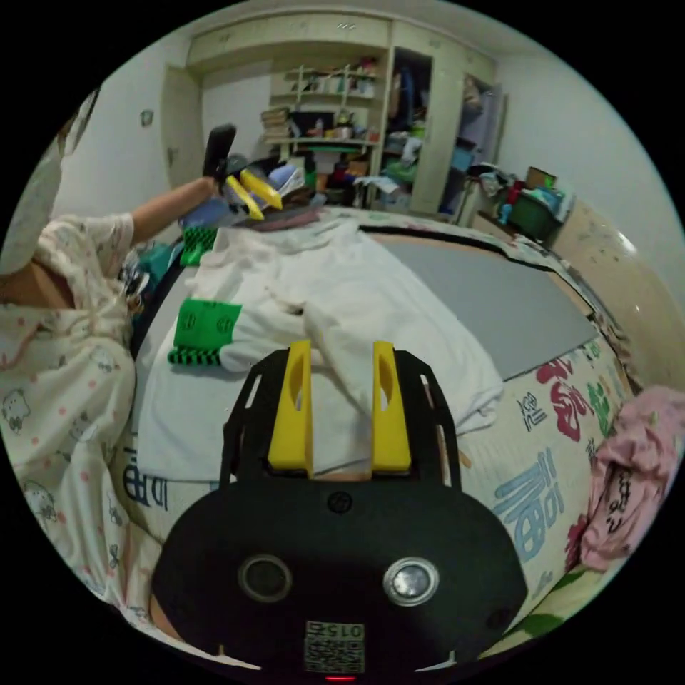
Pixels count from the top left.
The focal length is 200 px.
Work out how far the point at x=342, y=176 is from the camera's viewpoint. (Unit: meters) Tell me briefly.
Looks like 2.90 metres.
I need to know which is nearer the camera, the point at x=271, y=269 or the point at x=302, y=223. Answer in a sentence.
That's the point at x=271, y=269.
How far apart are the point at x=394, y=205 and the point at x=417, y=280 in real space, point to point, in meters? Tell me briefly.
Best guess: 3.55 metres.
From where this photo was taken, how far away is the point at x=394, y=205, in meters? Tell me briefly.
Somewhere near 3.18 metres.
Is the point at x=422, y=203 farther from the camera than the point at x=417, y=280, or is it the other way around? Answer in a sentence.
It's the point at x=422, y=203.
distance camera the point at x=369, y=168
(Unit: meters) Tell me briefly.
Maybe 2.72 metres.
how far away is the point at x=422, y=203 from the point at x=302, y=223
(Unit: meters) Answer in a sentence.
They're about 3.40 metres apart.
